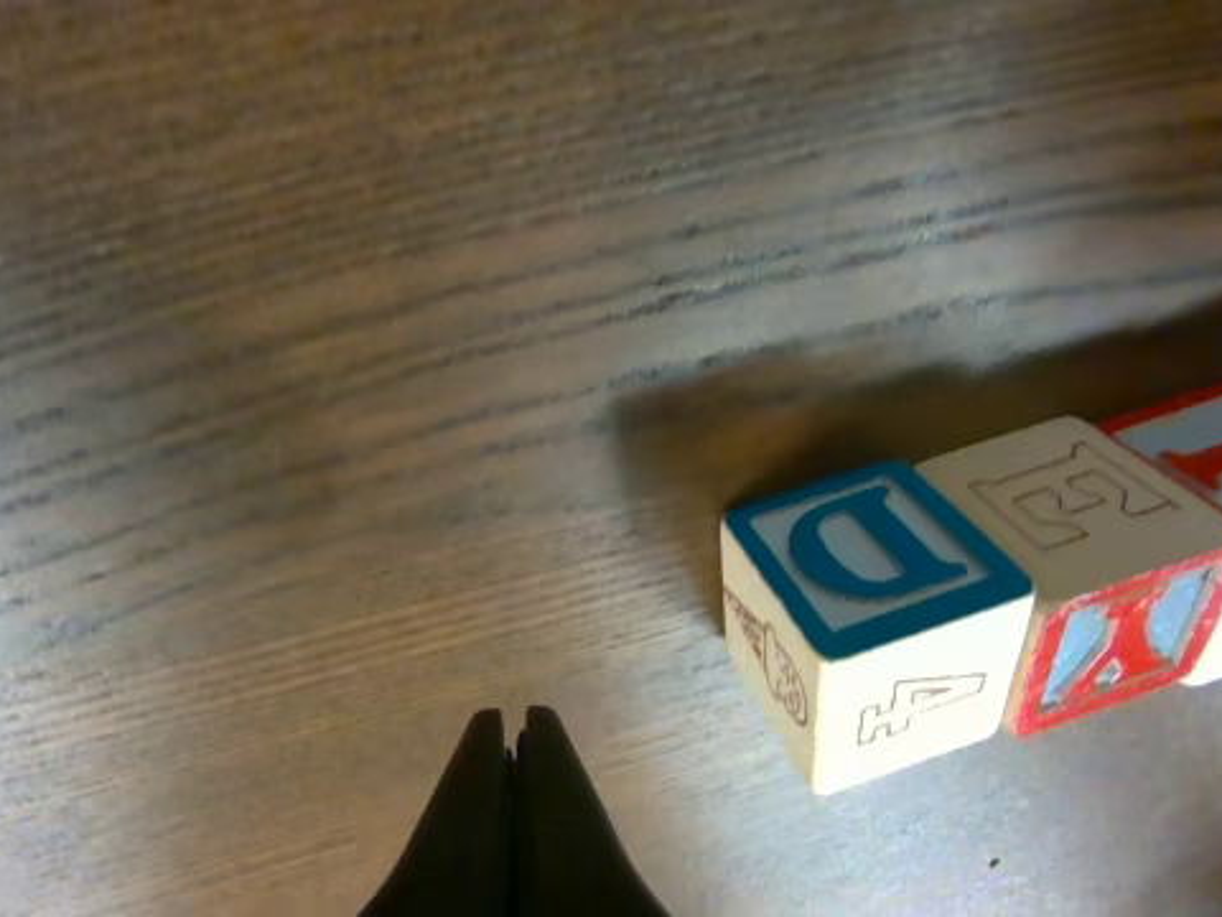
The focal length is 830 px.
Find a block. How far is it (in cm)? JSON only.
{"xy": [879, 599], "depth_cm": 10.4}
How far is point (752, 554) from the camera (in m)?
0.114
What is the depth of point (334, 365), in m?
0.094
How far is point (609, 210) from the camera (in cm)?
9.1
